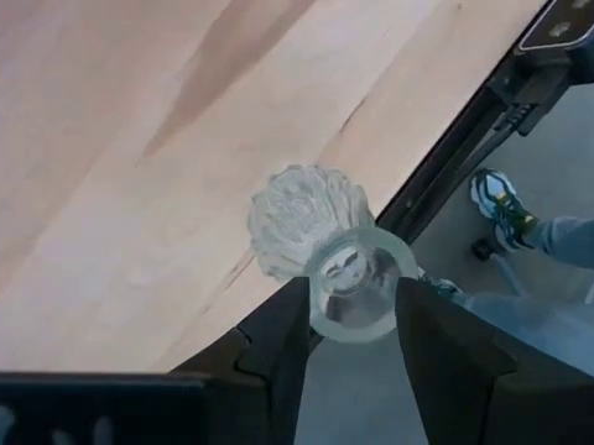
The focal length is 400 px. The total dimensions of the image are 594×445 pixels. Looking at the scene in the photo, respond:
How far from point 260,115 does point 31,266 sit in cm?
14.2

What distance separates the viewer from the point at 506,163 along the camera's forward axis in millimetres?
1199

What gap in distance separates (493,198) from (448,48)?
1.046 m

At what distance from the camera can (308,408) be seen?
4.136 feet

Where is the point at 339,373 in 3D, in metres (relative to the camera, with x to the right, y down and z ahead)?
(0.136, 0.478, 1.252)

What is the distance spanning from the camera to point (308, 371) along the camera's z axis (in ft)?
4.031

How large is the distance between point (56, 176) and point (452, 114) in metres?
0.217

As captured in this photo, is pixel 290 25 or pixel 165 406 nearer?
pixel 165 406

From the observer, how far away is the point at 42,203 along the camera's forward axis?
0.208 m

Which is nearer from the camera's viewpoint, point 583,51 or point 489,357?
point 489,357

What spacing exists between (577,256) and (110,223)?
41.89 inches

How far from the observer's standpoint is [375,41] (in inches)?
8.46

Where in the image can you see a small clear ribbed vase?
(293, 216)

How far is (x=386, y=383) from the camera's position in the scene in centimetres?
129.4

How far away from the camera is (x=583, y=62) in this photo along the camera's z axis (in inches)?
7.19

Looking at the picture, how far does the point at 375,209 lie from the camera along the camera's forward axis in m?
0.238

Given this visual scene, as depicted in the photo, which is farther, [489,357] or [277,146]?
[277,146]

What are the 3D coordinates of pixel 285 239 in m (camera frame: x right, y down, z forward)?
(-0.005, 0.007, 0.169)
